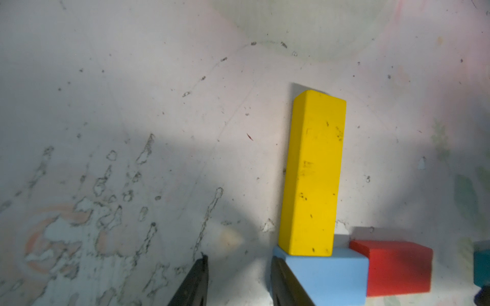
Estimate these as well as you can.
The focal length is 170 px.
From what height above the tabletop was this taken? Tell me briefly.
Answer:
The camera is at 9.9 cm.
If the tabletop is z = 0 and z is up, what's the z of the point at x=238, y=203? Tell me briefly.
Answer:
Its height is 0.0 cm.
